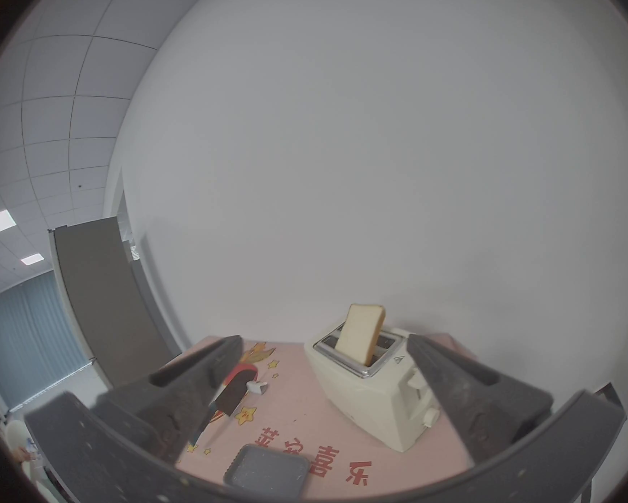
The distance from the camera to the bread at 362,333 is 26.8 cm.
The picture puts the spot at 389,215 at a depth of 38.8 cm.
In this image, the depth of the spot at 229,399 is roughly 39.1 cm.
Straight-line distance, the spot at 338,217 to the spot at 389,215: 12.4 cm.
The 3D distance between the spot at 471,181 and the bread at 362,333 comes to 35.7 cm.
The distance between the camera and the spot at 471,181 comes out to 28.1 cm.
